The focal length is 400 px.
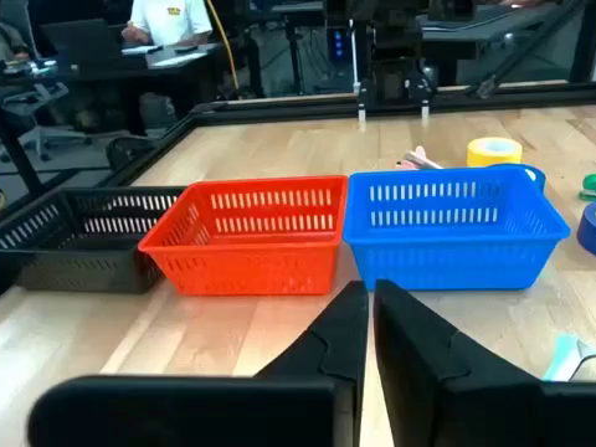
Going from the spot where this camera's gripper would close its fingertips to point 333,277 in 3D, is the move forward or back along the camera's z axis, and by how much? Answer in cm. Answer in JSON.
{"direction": "forward", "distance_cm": 20.9}

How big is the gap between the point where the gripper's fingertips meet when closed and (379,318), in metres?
0.018

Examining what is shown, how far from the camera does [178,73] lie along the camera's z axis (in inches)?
81.32

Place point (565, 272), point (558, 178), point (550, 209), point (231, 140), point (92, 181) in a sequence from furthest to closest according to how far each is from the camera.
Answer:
point (92, 181), point (231, 140), point (558, 178), point (565, 272), point (550, 209)

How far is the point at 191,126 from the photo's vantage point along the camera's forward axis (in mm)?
761

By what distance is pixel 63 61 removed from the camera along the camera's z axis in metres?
2.144

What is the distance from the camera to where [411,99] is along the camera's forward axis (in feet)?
2.240

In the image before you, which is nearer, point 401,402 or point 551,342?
point 401,402

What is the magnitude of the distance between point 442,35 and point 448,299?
102.3cm

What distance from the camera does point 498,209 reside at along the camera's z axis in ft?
1.168

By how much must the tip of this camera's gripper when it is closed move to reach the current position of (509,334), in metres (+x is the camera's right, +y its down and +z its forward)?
(0.125, 0.055, 0.152)

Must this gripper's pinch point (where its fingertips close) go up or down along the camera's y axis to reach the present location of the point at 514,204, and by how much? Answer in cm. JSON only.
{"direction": "up", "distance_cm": 3.7}

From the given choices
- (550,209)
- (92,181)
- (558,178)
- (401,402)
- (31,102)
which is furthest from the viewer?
(31,102)

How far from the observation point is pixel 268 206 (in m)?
0.394

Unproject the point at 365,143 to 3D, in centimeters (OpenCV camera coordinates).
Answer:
(10.2, -12.0, 59.8)

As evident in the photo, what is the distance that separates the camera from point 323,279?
0.307 m

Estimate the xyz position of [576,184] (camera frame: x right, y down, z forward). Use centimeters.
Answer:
(30.8, -4.3, 41.9)

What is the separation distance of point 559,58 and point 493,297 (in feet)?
11.073

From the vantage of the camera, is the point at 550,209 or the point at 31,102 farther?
the point at 31,102

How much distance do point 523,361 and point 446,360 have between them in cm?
22.5

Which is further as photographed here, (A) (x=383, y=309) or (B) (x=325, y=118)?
(B) (x=325, y=118)

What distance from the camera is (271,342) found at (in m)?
0.286

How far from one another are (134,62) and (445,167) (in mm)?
2000

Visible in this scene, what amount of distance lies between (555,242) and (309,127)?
1.633ft

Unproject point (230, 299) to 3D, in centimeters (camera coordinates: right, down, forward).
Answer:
(-5.4, 6.2, 33.2)

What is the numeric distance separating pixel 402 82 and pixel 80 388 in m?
0.709

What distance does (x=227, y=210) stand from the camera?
0.402 metres
